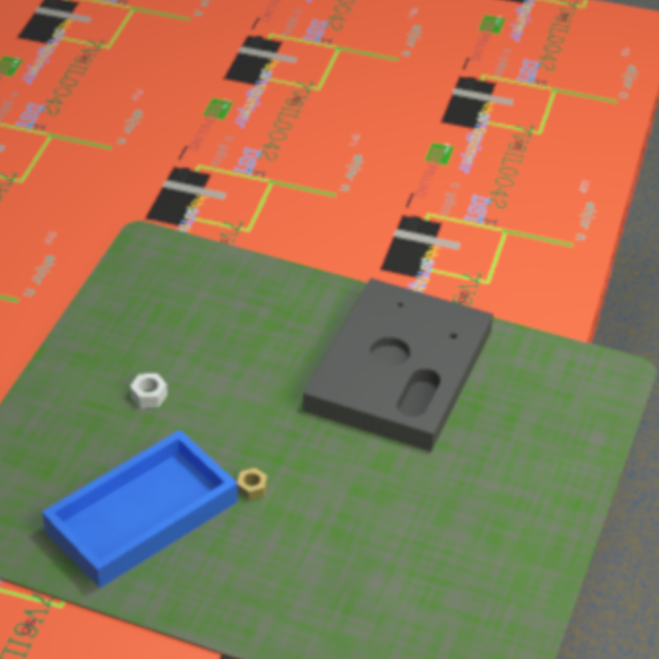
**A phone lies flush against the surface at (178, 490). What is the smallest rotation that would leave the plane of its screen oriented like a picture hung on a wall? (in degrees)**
90 degrees

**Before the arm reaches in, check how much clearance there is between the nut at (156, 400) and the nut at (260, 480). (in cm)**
8 cm

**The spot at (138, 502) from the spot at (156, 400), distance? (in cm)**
8 cm

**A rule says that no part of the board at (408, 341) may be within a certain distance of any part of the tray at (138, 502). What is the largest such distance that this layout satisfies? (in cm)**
8 cm

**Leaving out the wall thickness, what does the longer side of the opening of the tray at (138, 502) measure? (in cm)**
9 cm

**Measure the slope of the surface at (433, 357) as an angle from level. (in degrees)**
0 degrees

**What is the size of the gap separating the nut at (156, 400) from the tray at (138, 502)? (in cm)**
4 cm

